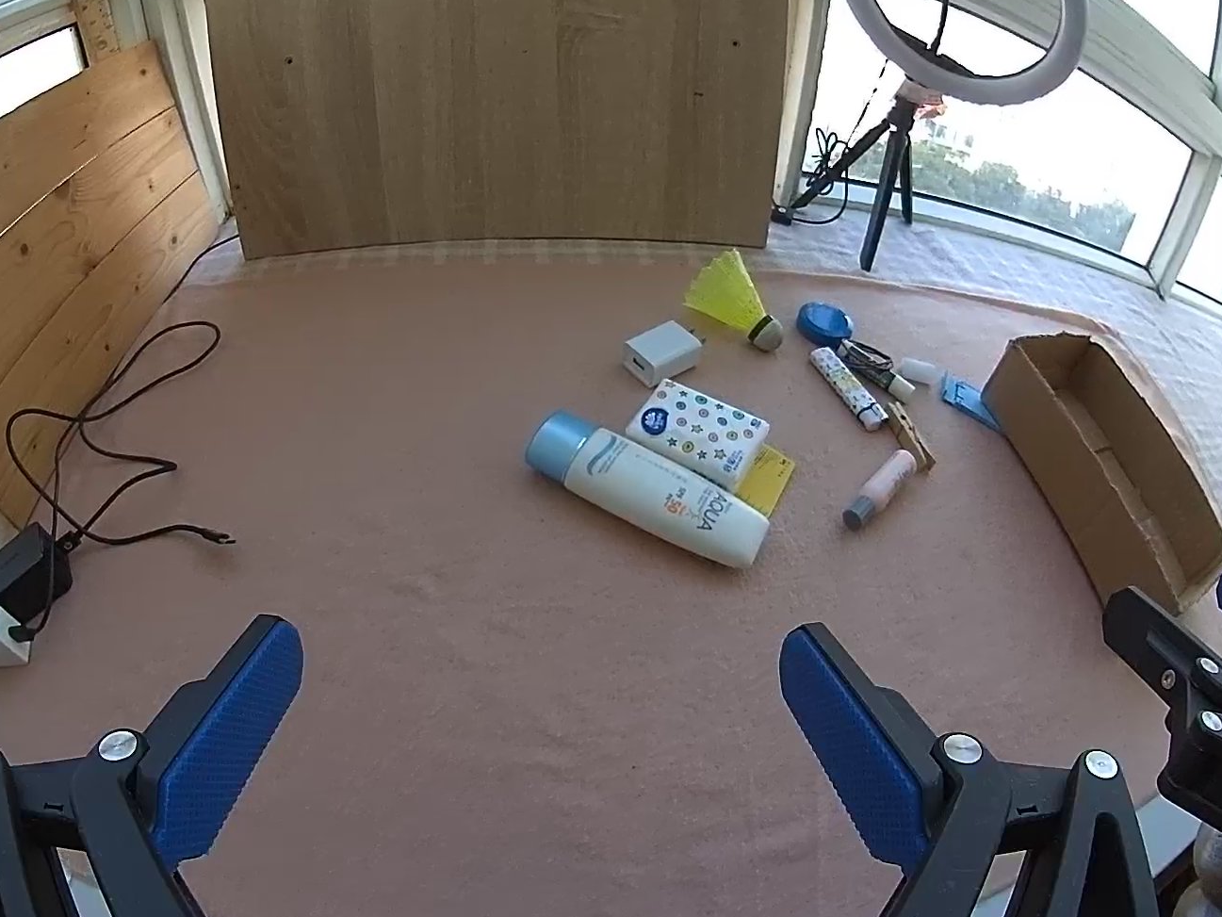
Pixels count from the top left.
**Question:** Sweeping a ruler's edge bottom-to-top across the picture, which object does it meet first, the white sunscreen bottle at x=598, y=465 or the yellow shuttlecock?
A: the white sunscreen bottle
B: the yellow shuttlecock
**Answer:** A

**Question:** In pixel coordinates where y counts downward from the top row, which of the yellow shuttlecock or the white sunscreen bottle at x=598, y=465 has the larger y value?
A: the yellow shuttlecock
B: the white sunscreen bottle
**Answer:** B

